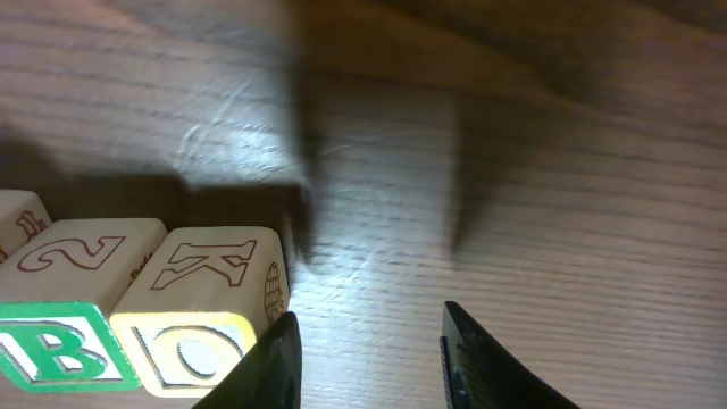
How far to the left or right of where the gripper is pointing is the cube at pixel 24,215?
8.2cm to the left, more or less.

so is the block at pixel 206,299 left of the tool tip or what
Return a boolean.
true

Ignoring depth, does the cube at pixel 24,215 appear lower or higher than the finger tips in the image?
The cube at pixel 24,215 is higher in the image.

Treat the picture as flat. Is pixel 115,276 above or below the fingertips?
In the picture, pixel 115,276 is above the fingertips.

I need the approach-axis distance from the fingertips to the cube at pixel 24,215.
About 0.7cm, forward only.

